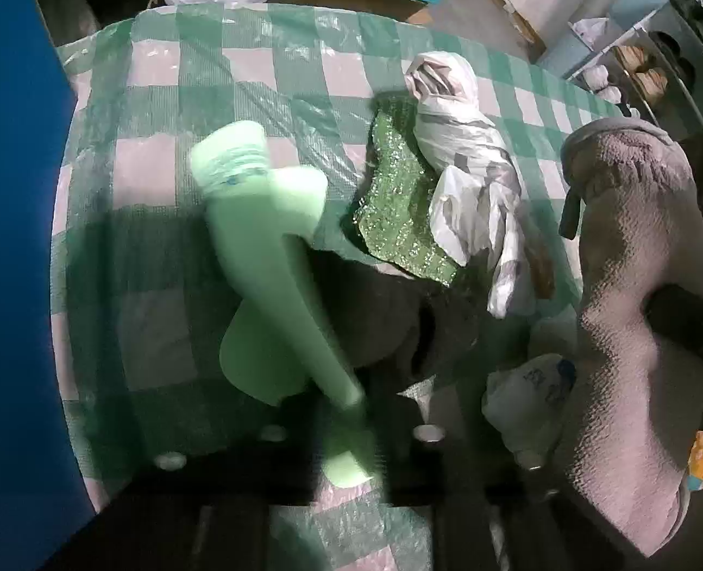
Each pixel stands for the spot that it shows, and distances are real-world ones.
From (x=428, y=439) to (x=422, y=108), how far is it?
0.142 meters

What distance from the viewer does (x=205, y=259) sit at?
12.3 centimetres

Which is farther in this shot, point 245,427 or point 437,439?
point 245,427

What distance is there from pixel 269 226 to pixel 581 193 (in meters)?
0.134

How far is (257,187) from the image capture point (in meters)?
0.103

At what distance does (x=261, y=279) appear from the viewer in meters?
0.094

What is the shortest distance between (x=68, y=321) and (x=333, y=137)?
0.504 feet

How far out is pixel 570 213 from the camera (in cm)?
14.5

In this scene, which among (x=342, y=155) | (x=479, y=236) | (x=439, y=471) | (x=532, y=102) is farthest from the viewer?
(x=532, y=102)

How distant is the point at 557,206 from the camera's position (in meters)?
0.234

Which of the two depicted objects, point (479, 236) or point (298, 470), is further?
point (479, 236)

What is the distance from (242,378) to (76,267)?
0.083m

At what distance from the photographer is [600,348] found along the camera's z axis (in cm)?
8.8

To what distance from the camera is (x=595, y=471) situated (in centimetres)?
7.1

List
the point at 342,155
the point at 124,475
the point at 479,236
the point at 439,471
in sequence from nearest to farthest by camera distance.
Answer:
the point at 439,471
the point at 124,475
the point at 479,236
the point at 342,155

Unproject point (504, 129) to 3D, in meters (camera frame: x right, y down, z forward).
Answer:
(0.120, -0.122, 0.221)

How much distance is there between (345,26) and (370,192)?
129 millimetres

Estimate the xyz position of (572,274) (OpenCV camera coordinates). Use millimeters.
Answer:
(178, -9, 226)

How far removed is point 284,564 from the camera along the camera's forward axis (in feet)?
0.340

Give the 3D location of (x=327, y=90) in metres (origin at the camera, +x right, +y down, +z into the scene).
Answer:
(-0.013, -0.111, 0.166)

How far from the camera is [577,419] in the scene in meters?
0.084

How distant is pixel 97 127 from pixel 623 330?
0.759ft

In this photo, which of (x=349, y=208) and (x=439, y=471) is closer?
(x=439, y=471)
